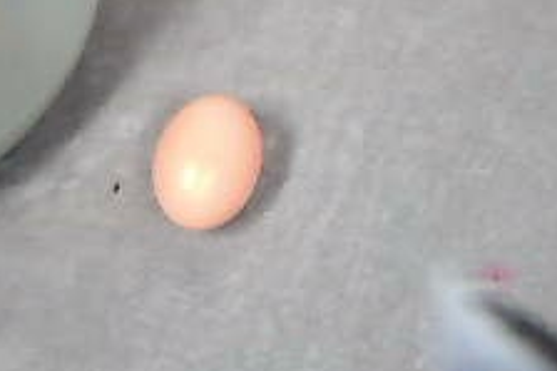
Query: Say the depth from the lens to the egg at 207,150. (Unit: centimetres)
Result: The egg at 207,150 sits 43.4 centimetres from the camera.
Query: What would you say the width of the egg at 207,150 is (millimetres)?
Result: The width of the egg at 207,150 is 42 millimetres.
